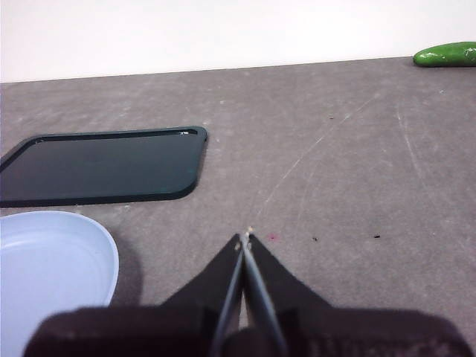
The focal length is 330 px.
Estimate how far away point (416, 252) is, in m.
0.27
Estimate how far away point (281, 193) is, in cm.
35.2
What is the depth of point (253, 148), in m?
0.43
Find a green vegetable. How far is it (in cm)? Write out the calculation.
Location: (447, 53)
Endpoints: (444, 44), (444, 67)
Apparent size = 67 - 44 = 23 px
Actual size ≈ 4.3 cm
Distance from the camera = focal length × actual size / apparent size = 330 × 4.3 / 23 = 61.7 cm
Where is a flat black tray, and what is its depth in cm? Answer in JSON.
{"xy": [103, 164], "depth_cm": 41.5}
